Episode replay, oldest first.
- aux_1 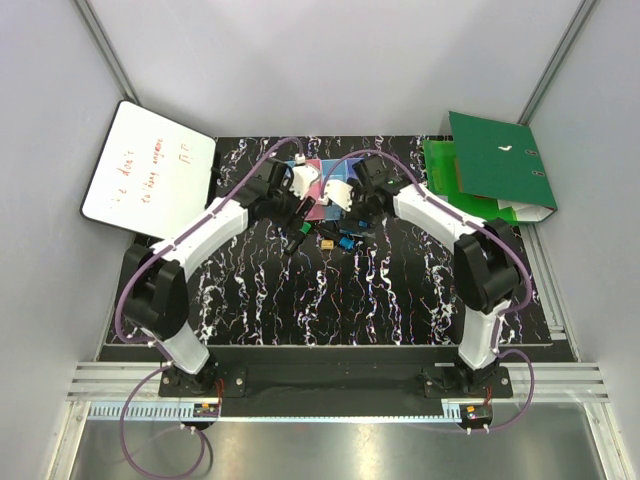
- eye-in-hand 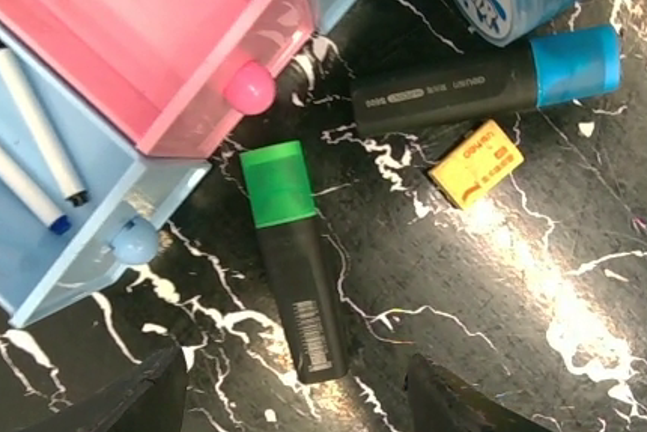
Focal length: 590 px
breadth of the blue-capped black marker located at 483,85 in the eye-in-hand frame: 2.4 cm
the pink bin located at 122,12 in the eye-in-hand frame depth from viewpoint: 24.9 cm
